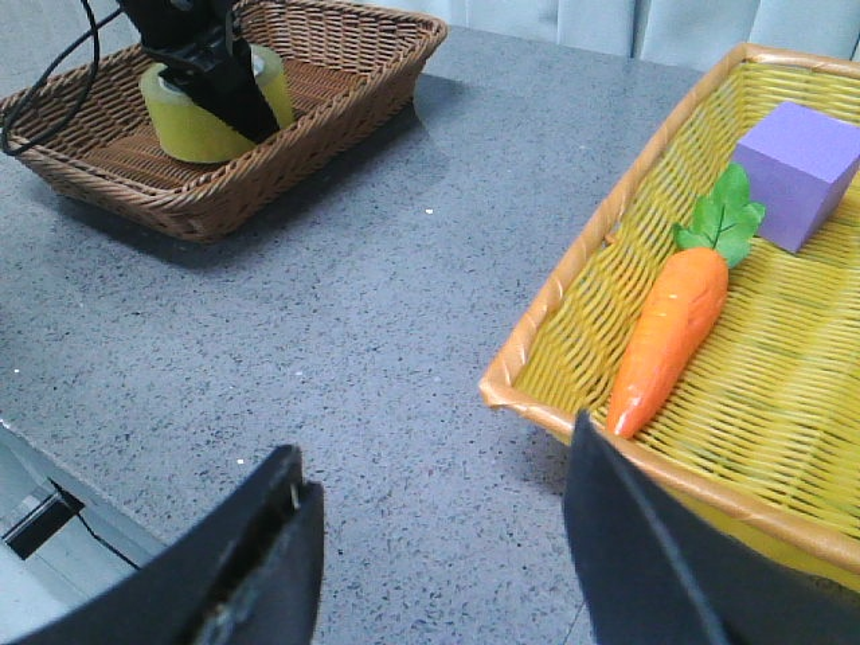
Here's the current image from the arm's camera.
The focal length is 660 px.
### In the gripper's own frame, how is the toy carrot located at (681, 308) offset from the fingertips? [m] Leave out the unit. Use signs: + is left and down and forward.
[-0.131, 0.054, 0.233]

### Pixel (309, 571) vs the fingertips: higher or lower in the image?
lower

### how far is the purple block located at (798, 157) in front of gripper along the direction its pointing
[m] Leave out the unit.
0.306

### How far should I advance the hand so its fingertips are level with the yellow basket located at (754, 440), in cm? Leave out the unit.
18.7

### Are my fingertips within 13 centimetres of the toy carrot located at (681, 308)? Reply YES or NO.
NO

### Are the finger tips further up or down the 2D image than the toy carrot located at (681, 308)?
down

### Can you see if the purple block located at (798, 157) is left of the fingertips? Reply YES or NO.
NO

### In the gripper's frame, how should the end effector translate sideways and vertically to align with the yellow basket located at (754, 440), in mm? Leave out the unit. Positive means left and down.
[-157, 105]

